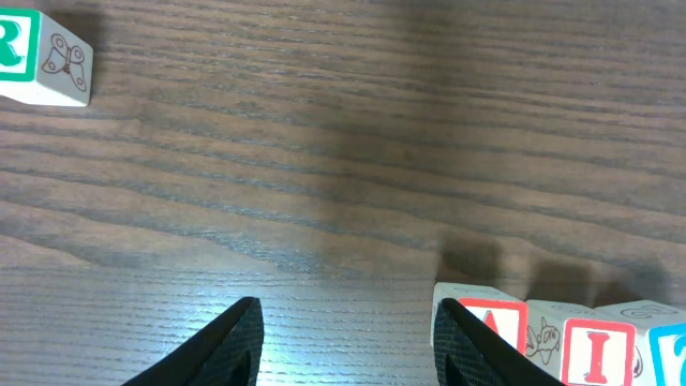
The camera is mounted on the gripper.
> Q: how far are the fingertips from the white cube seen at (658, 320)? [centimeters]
14.3 centimeters.
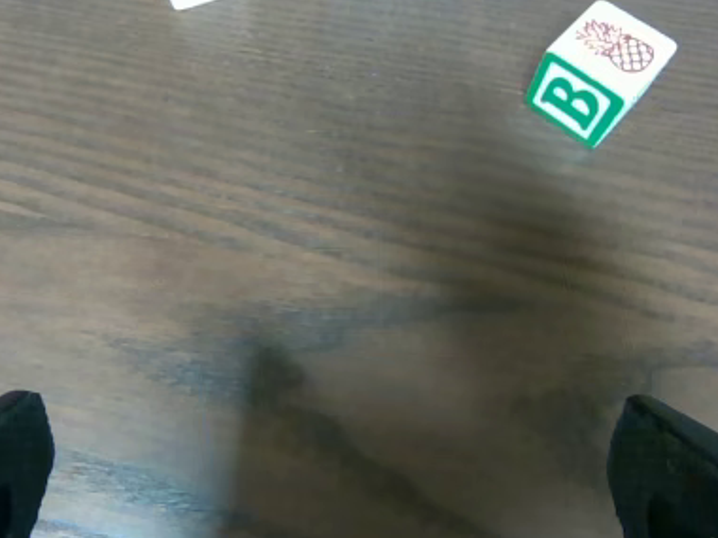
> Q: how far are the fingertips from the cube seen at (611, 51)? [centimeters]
15.7 centimeters.
